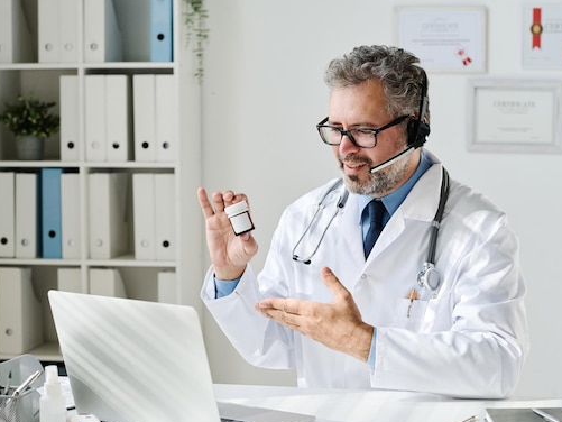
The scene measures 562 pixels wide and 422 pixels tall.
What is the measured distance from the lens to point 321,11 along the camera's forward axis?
390 centimetres

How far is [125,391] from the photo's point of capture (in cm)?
188

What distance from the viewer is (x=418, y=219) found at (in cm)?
238

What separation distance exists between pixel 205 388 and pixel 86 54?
2.28m

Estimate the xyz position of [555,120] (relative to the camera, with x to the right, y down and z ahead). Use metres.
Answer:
(1.04, -0.34, 3.80)

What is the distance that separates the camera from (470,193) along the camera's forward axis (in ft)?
7.95

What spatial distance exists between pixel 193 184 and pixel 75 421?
208 cm

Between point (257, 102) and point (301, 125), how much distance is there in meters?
0.19

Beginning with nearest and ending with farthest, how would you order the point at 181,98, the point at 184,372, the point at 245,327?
1. the point at 184,372
2. the point at 245,327
3. the point at 181,98

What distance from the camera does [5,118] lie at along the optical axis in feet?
12.6

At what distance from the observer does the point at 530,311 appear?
3880 millimetres

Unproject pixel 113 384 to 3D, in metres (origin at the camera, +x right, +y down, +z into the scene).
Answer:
(-0.31, 0.32, 1.90)

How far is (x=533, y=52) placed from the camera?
12.5 ft

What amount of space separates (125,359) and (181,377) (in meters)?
0.13

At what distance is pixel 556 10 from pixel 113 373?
8.35ft

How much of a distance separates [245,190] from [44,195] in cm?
77

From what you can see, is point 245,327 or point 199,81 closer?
point 245,327

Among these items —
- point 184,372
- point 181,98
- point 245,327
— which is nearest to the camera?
point 184,372

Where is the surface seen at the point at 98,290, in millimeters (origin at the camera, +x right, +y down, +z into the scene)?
(-692, 299, 3835)

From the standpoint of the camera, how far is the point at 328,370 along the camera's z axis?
2445mm

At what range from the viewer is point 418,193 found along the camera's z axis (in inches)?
94.9

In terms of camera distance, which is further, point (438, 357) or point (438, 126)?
point (438, 126)

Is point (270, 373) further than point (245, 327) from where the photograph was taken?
Yes
